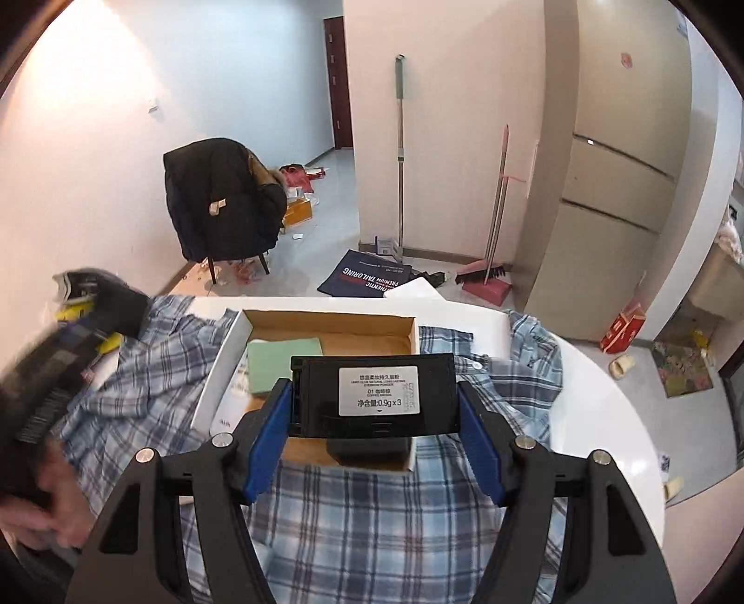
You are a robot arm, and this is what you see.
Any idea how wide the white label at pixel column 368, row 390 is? around 0.7 inches
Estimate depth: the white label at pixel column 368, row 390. around 4.2 inches
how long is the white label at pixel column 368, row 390 around 1.2 inches
